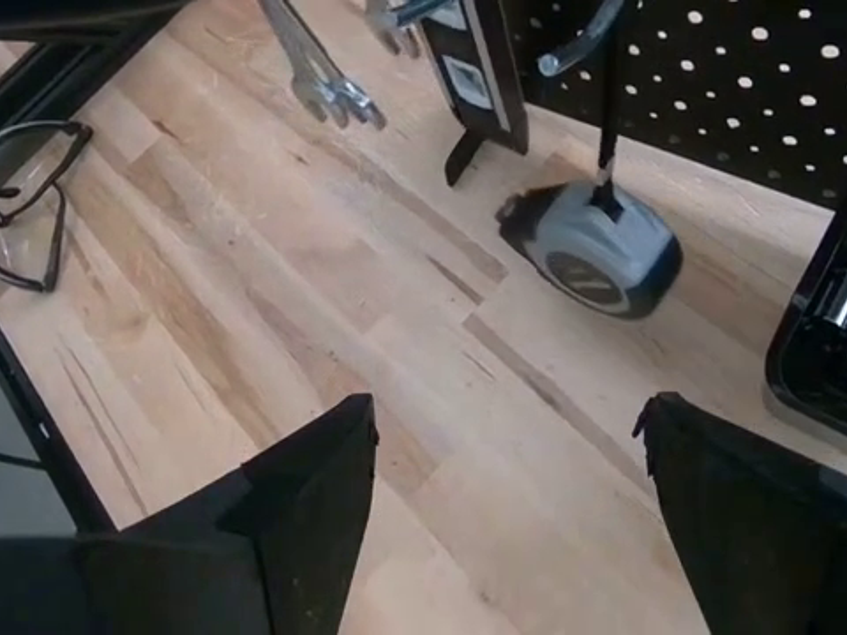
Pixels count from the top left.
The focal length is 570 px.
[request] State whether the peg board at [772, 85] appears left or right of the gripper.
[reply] right
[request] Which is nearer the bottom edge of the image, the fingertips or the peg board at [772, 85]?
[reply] the fingertips
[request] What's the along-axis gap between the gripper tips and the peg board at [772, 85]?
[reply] 0.165 m
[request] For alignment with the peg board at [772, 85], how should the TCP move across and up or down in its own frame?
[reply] 0.121 m to the right, 0.064 m up
